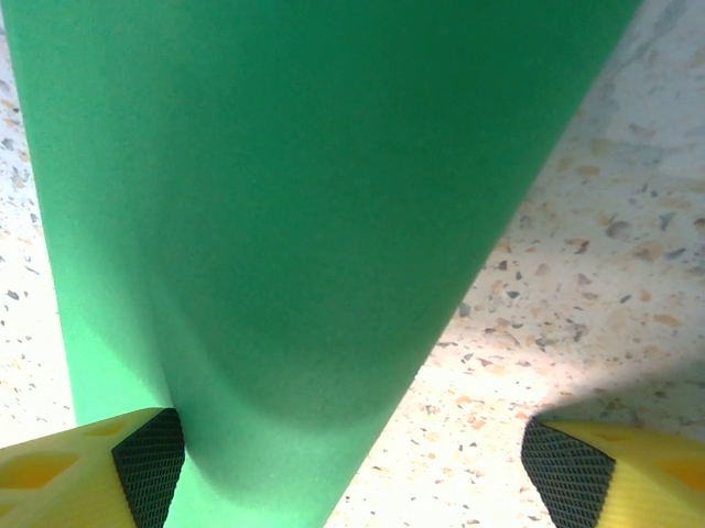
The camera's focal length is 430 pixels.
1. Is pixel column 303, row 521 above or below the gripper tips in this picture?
below
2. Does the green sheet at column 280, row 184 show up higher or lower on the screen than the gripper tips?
higher
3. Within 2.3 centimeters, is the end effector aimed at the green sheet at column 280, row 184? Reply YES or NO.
NO
